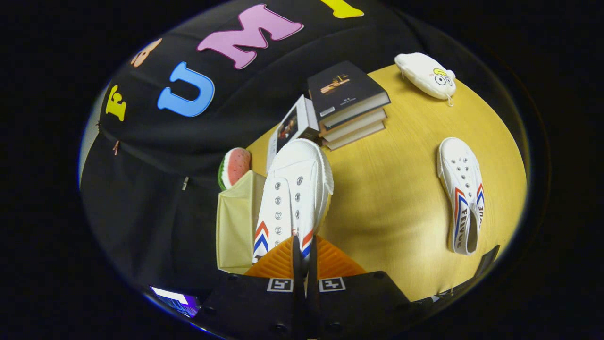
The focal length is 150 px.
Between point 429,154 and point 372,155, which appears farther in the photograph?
point 372,155

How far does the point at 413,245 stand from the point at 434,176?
0.521ft

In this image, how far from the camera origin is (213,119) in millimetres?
670

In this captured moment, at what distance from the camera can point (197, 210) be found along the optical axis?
0.92m

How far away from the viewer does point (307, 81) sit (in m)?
0.45

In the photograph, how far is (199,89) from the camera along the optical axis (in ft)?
1.60

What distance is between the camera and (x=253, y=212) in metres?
0.28

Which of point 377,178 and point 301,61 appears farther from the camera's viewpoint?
point 301,61

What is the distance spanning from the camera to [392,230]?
256 mm

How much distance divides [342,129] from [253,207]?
0.28 m

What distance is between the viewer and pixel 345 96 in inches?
11.85

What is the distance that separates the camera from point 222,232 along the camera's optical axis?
0.39 m

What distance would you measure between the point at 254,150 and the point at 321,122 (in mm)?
541

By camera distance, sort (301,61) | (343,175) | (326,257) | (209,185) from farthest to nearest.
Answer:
1. (209,185)
2. (301,61)
3. (343,175)
4. (326,257)

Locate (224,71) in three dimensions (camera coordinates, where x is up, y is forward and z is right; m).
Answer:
(0.526, 0.449, -0.361)

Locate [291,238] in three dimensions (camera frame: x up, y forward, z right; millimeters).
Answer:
(-65, 130, -14)

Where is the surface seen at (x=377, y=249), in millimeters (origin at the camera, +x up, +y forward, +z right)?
(-170, 259, 144)

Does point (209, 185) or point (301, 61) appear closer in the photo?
point (301, 61)

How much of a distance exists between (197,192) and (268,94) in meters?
0.96

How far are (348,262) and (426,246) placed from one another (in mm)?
233

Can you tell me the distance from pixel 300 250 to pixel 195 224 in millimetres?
1143

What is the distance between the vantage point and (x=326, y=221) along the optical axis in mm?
367

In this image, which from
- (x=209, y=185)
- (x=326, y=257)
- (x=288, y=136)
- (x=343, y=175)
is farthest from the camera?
(x=209, y=185)
